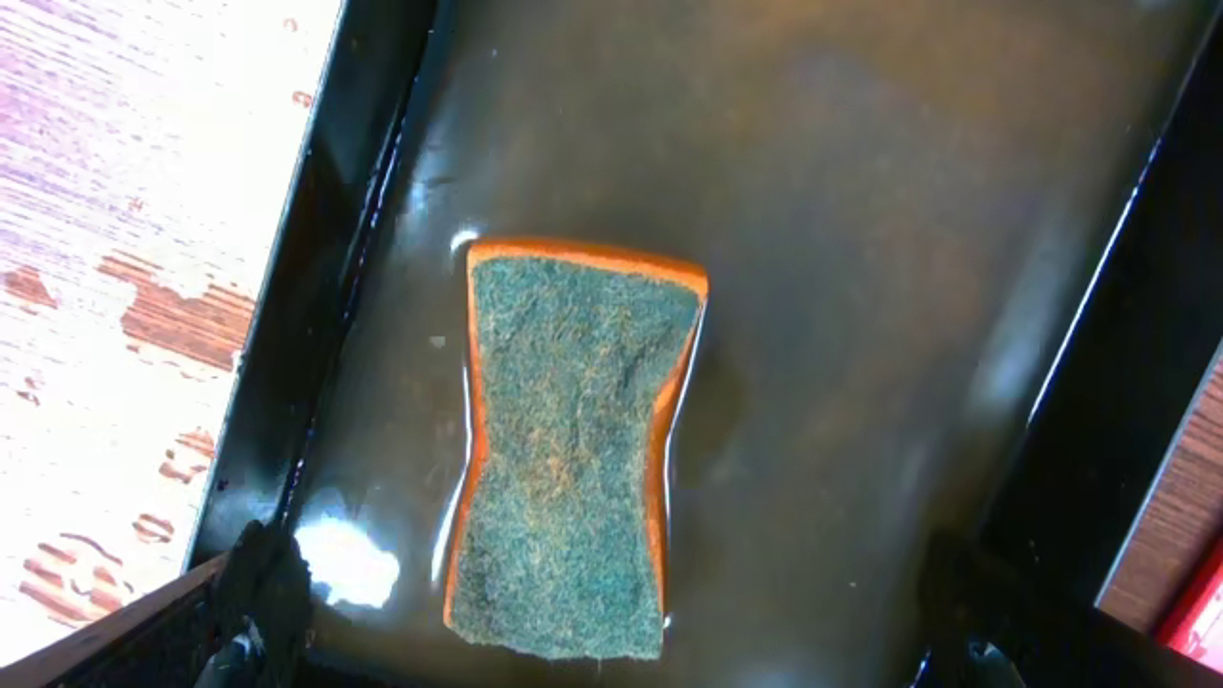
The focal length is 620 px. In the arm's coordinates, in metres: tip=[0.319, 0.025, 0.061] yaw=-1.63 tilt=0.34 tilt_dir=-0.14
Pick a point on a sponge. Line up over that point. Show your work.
Sponge: at (570, 450)
Spot straight below the gripper: (604, 482)
Offset right in the picture ≈ -0.006 m
Offset up in the picture ≈ 0.008 m
Picture right, in the arm's axes = (cos(yaw), sin(yaw)) = (cos(-1.63), sin(-1.63)) = (-0.059, -0.998)
Picture up, in the arm's axes = (-sin(yaw), cos(yaw)) = (0.998, -0.059)
Move = offset right × picture right + offset up × picture up = -0.006 × (-0.059, -0.998) + 0.008 × (0.998, -0.059) = (0.008, 0.006) m
New position = tip + move = (0.319, 0.025) + (0.008, 0.006) = (0.327, 0.031) m
Length of the move = √(0.008² + 0.006²) = 0.010 m
Lined up before moving (within 0.02 m)? 0.010 < 0.02, so yes
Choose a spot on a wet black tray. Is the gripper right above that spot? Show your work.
Wet black tray: at (862, 287)
Spot straight below the gripper: (604, 482)
Offset right in the picture ≈ 0.067 m
Offset up in the picture ≈ 0.041 m
Picture right, in the arm's axes = (cos(yaw), sin(yaw)) = (cos(-1.63), sin(-1.63)) = (-0.059, -0.998)
Picture up, in the arm's axes = (-sin(yaw), cos(yaw)) = (0.998, -0.059)
Move = offset right × picture right + offset up × picture up = 0.067 × (-0.059, -0.998) + 0.041 × (0.998, -0.059) = (0.037, -0.069) m
New position = tip + move = (0.319, 0.025) + (0.037, -0.069) = (0.356, -0.044) m
Length of the move = √(0.037² + (-0.069)²) = 0.078 m
Lined up (within 0.02 m)? 0.078 ≥ 0.02, so no
